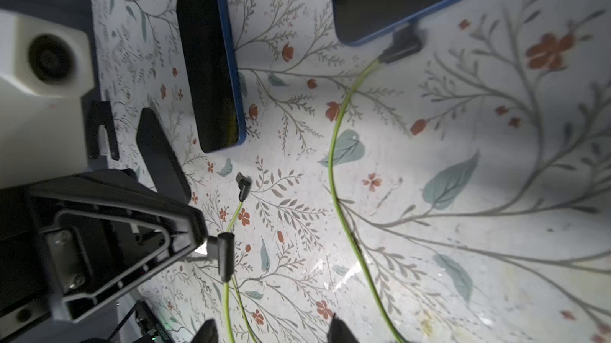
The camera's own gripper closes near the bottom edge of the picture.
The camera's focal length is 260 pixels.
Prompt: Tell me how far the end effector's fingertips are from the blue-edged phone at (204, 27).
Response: roughly 240 millimetres

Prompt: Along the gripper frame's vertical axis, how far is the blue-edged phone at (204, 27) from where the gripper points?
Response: up by 105 millimetres

